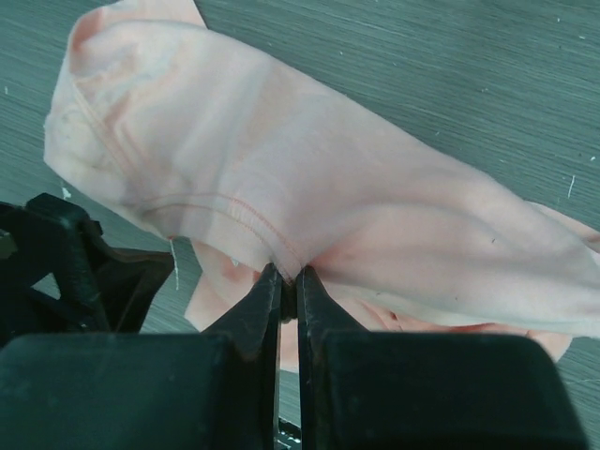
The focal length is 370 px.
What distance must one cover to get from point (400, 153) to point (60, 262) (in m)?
0.21

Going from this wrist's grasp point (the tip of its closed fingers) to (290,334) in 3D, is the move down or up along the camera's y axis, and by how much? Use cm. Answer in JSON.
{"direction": "down", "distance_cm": 6.2}

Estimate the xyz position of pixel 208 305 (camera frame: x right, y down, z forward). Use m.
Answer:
(-0.070, 0.061, 0.297)

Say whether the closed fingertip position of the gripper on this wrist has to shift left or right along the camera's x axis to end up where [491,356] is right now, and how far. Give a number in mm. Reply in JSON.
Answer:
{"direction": "right", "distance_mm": 20}

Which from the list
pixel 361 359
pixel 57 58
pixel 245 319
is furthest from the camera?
pixel 57 58

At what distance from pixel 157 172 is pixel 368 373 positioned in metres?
0.25

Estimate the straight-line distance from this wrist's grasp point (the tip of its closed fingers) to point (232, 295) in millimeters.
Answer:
129

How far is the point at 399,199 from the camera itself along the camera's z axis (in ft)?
0.78

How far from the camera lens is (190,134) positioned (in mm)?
253

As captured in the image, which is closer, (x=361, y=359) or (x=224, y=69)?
(x=361, y=359)

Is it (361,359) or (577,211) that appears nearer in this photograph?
(361,359)

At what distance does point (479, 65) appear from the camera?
0.29 m

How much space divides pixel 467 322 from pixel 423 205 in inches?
3.18

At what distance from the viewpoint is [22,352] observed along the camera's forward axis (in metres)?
0.03

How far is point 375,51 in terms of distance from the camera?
299mm

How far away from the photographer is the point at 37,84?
0.35 m

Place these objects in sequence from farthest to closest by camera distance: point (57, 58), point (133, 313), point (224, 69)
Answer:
point (57, 58) → point (224, 69) → point (133, 313)

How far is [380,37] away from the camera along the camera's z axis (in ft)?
0.98

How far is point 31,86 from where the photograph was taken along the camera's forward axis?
35.4cm

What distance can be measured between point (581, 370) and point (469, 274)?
0.14m

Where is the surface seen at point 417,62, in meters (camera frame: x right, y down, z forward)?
(0.099, -0.134, 0.294)

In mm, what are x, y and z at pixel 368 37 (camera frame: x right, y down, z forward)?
(61, -158, 300)

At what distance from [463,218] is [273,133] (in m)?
0.14

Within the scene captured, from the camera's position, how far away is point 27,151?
1.163 feet

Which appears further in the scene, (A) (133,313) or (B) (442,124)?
(B) (442,124)

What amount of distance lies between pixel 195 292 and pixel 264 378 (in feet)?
0.81

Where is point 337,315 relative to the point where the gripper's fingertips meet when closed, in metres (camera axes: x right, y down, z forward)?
(0.013, 0.004, -0.057)
